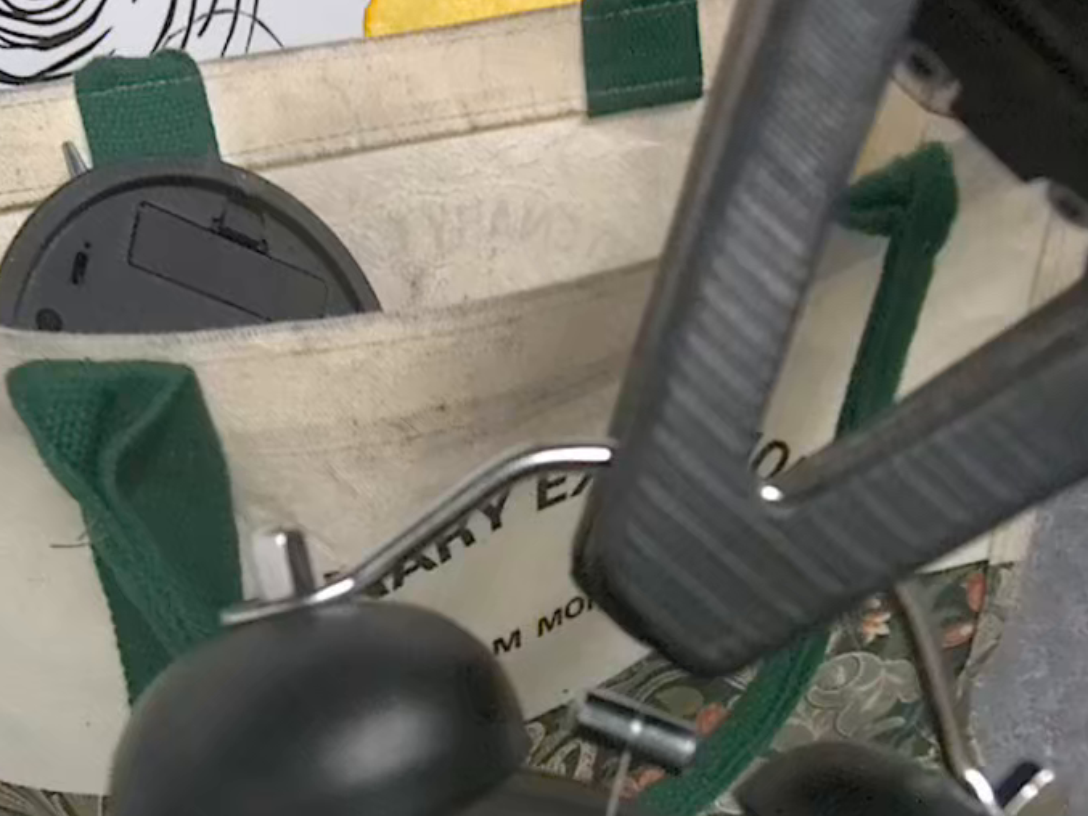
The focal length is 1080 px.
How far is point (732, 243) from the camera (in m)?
0.09
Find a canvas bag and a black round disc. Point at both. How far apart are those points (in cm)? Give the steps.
Canvas bag: pixel (497, 196), depth ≈ 37.3 cm
Black round disc: pixel (166, 243), depth ≈ 29.6 cm
Gap across the image ≈ 9.8 cm
Depth gap = 37.3 − 29.6 = 7.7 cm
Straight-line distance = √(gap across the image² + depth gap²) = √(9.8² + 7.7²) = 12.5 cm
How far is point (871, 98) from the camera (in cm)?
8.0
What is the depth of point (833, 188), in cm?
8.3
